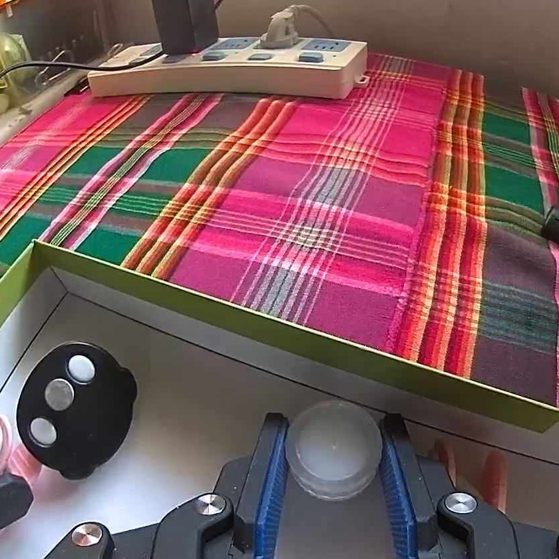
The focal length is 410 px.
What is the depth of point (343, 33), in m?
0.352
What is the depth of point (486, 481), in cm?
11.5
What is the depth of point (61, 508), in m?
0.111
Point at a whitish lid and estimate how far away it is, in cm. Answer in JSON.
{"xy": [334, 458], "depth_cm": 10.6}
